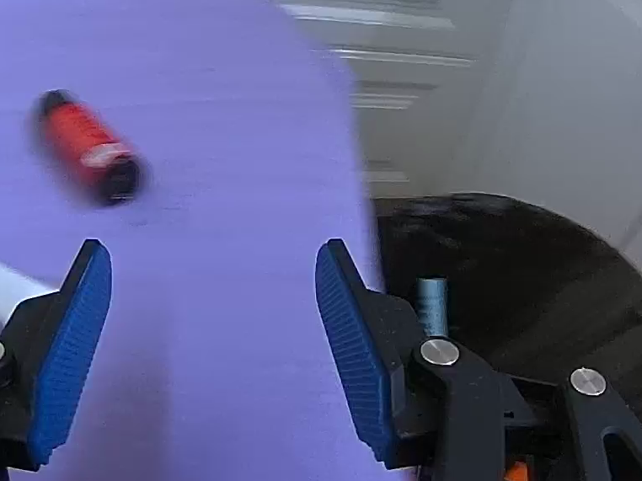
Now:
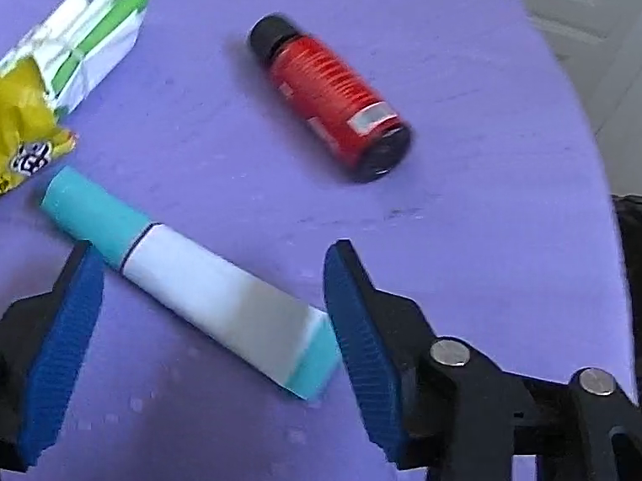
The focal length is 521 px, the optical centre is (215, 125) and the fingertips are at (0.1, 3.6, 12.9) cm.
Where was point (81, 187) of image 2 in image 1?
out of view
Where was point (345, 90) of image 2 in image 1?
[90, 137]
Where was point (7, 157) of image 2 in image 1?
out of view
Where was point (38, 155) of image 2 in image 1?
out of view
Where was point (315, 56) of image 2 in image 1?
[75, 116]
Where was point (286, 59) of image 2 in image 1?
[55, 122]
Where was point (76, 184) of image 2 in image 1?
out of view
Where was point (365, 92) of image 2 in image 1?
[105, 136]
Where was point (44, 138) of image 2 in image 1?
out of view
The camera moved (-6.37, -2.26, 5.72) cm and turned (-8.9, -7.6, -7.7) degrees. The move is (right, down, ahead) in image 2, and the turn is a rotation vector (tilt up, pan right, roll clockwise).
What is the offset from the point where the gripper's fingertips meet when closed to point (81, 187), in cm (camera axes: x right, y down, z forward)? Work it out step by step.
Match in image 1: out of view, so can't triangulate
Depth ≈ 14.0 cm
Right of the camera = (x - centre x) × depth / focal length = (81 - 215) × 14.0 / 521 = -3.6 cm
Down from the camera = (y - centre y) × depth / focal length = (187 - 125) × 14.0 / 521 = 1.7 cm
Offset = (right, down, depth) - fingertips = (-3.6, 1.7, 14.0) - (0.1, 3.6, 12.9) = (-3.7, -1.9, 1.1) cm
Between the fingers? no
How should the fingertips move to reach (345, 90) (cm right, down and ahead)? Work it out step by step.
Match in image 1: (90, 137)
Lens distortion: small
Without the rotation = (90, 137) rotated by (8.9, 7.6, 7.7) degrees = (165, 44)
Disparity in x = 165 - 345 = -180 px
Pixels from centre = 165 - 215 = -50 px
Depth = (focal length × move right - pixels from centre × move ahead) / disparity = (521 × (-6.37) - (-50) × 5.72) / (-180) = (-3318.77 - (-286)) / (-180) = -3032.77 / (-180) = 16.8 cm
Right of the camera = (x - centre x) × depth / focal length = (345 - 215) × 16.8 / 521 = 4.2 cm
Down from the camera = (y - centre y) × depth / focal length = (90 - 125) × 16.8 / 521 = -1.1 cm
Offset = (right, down, depth) - fingertips = (4.2, -1.1, 16.8) - (0.1, 3.6, 12.9) = (4.1, -4.7, 3.9) cm
Between the fingers? no
